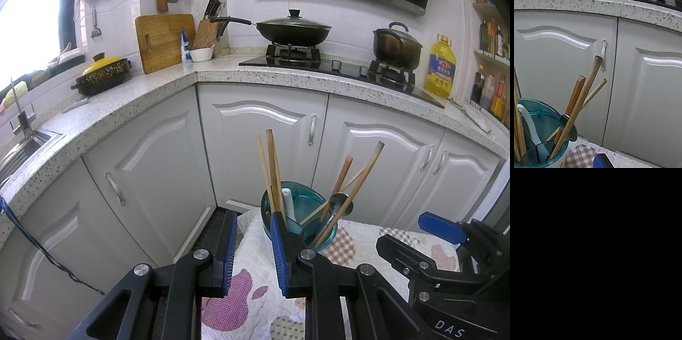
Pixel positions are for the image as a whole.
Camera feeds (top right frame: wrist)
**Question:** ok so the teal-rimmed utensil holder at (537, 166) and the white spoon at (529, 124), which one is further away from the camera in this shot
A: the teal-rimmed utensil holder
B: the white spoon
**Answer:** B

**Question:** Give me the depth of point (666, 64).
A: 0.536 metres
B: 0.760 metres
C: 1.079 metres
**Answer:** A

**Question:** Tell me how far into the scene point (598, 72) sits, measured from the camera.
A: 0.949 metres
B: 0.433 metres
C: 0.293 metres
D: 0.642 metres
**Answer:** D

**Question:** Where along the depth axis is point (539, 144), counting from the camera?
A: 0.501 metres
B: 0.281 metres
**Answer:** B

